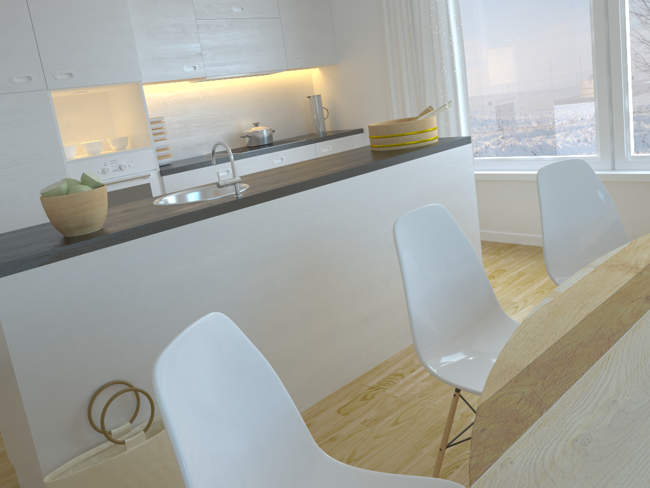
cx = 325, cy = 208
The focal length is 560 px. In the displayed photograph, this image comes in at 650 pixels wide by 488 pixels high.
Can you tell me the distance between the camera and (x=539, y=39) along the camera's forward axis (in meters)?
3.83

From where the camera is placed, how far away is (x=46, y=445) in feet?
5.53

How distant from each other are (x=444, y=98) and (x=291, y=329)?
8.51ft

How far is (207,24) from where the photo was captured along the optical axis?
422 centimetres

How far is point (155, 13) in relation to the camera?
3936mm

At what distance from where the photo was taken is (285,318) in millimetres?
2281

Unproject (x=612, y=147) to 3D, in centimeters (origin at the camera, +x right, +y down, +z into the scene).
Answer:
(187, -40, 365)

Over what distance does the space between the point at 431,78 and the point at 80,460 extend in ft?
11.5

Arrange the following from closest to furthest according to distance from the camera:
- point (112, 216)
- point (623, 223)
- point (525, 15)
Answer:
1. point (112, 216)
2. point (623, 223)
3. point (525, 15)

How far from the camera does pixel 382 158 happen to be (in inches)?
106

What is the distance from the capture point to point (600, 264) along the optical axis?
1521 millimetres

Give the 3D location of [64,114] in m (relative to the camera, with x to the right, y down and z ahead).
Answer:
(-1.82, -0.66, 3.92)

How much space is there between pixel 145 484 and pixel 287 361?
727 millimetres

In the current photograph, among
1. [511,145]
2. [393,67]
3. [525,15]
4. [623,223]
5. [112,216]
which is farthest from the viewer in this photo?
[393,67]

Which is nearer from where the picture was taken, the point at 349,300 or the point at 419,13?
the point at 349,300

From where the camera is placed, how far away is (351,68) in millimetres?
5025

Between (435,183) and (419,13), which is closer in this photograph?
(435,183)

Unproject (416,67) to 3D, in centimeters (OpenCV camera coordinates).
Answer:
(72, -110, 441)

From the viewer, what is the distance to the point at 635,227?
3572 millimetres

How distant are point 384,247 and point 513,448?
184 centimetres

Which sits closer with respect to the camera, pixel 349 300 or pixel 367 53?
pixel 349 300

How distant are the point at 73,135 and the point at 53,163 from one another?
2.28 ft

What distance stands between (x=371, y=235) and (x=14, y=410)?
1.54m
